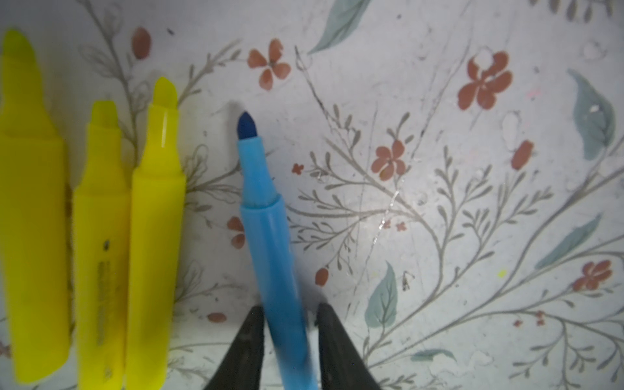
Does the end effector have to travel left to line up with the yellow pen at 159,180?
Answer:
yes
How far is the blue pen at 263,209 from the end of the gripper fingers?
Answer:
roughly 5.3 cm
